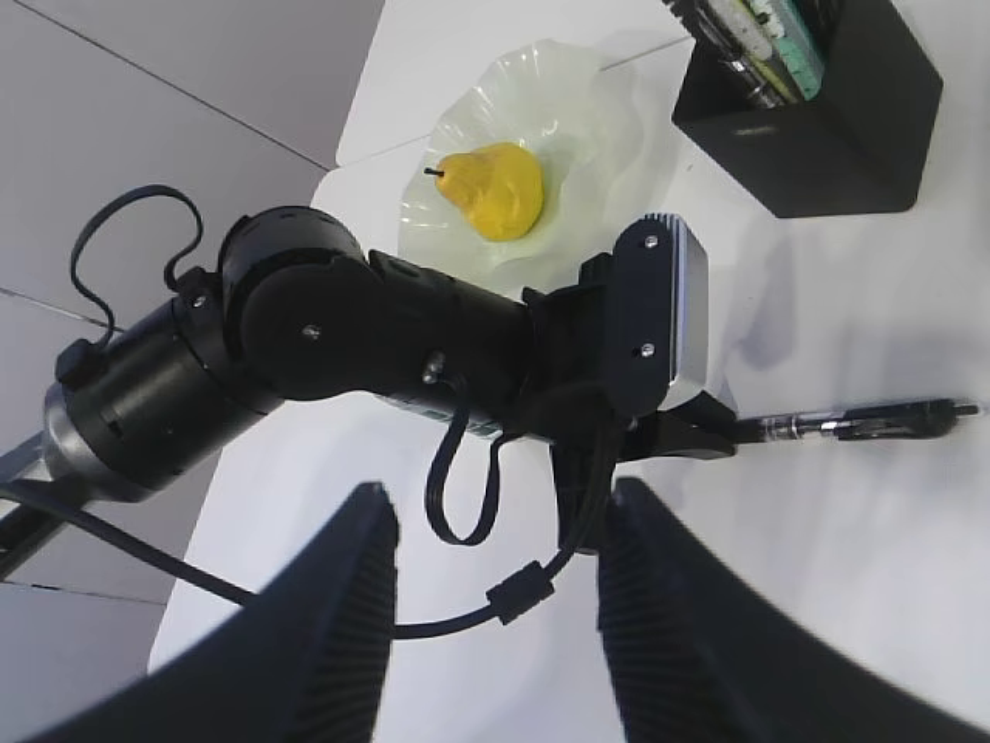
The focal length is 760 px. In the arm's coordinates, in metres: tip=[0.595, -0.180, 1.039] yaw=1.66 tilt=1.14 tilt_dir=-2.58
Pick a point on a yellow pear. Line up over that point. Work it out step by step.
Yellow pear: pixel (492, 189)
Where the gripper would land: (978, 648)
Error right in the image ≈ -0.210 m
Error up in the image ≈ 0.329 m
Image right, in the arm's axes = (cos(yaw), sin(yaw)) = (cos(1.66), sin(1.66)) = (-0.089, 0.996)
Image up, in the arm's axes = (-sin(yaw), cos(yaw)) = (-0.996, -0.089)
Move = error right · image right + error up · image up = -0.210 · (-0.089, 0.996) + 0.329 · (-0.996, -0.089) = (-0.309, -0.238) m
New position = tip + move = (0.595, -0.180) + (-0.309, -0.238) = (0.286, -0.418) m
Length of the move = √((-0.309)² + (-0.238)²) = 0.390 m
Lined up before moving (within 0.02 m)? 0.390 ≥ 0.02, so no
